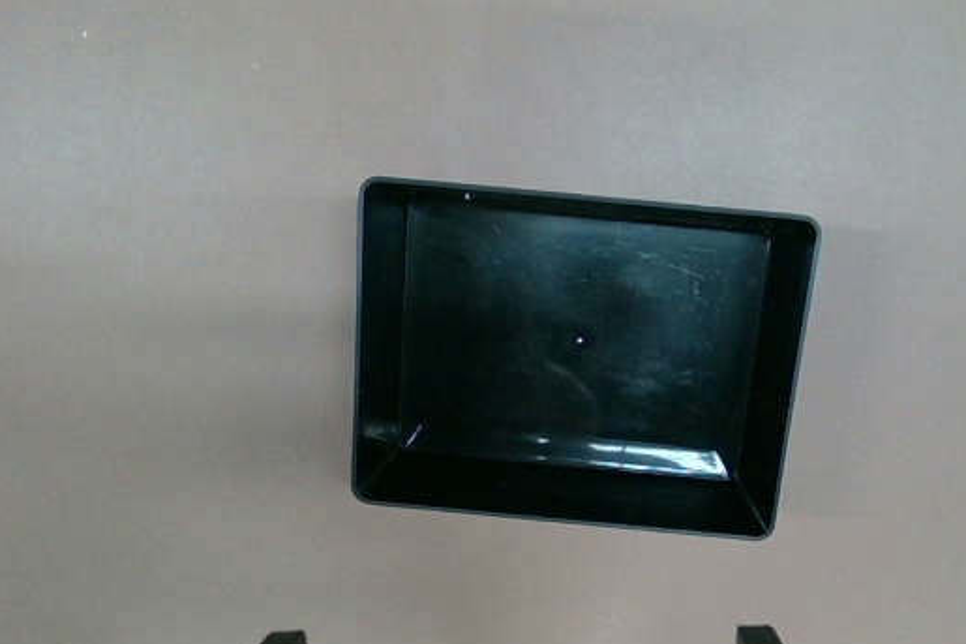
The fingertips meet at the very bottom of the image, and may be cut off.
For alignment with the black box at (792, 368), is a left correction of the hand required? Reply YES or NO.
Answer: NO.
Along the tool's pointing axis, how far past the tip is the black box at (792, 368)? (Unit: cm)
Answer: 37.7 centimetres.
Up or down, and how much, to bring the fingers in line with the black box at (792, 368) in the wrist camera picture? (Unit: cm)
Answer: Up 2.0 centimetres.
